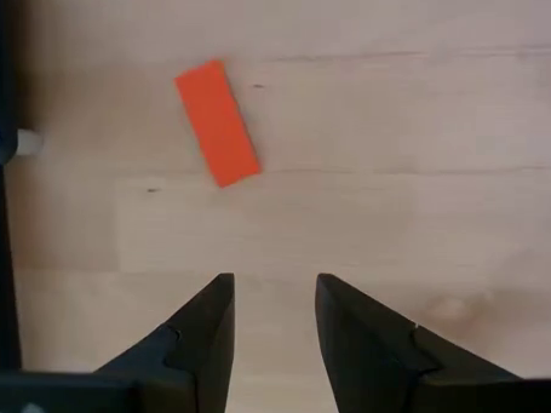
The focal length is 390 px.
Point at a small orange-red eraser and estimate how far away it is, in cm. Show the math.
Location: (217, 124)
Edges: (196, 67), (240, 180)
Apparent size = sqrt((240 - 196)^2 + (180 - 67)^2) = 121 px
Actual size: about 5.2 cm
Depth = focal length * actual size / apparent size = 390 * 5.2 / 121 = 16.8 cm
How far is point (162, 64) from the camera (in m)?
0.17
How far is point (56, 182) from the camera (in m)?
0.19
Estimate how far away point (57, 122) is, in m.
0.18
